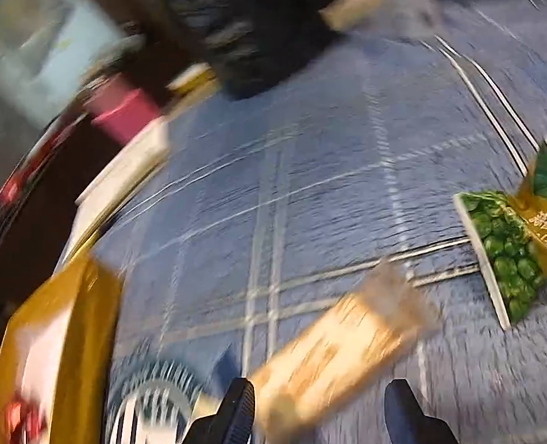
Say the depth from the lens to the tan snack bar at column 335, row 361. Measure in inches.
Approximately 5.0 inches.
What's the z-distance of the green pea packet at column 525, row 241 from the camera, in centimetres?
Approximately 9.3 centimetres.
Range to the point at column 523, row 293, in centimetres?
Approximately 9.8 centimetres.
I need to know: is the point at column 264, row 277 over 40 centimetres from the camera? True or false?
False.
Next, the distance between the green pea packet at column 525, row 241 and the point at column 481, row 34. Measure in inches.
Approximately 9.7 inches.
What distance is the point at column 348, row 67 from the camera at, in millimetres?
Approximately 303 millimetres.
